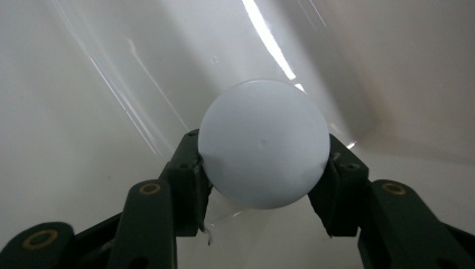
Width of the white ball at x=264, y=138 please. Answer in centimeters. 4.4 centimeters.
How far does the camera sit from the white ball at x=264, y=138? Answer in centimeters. 8.1 centimeters.
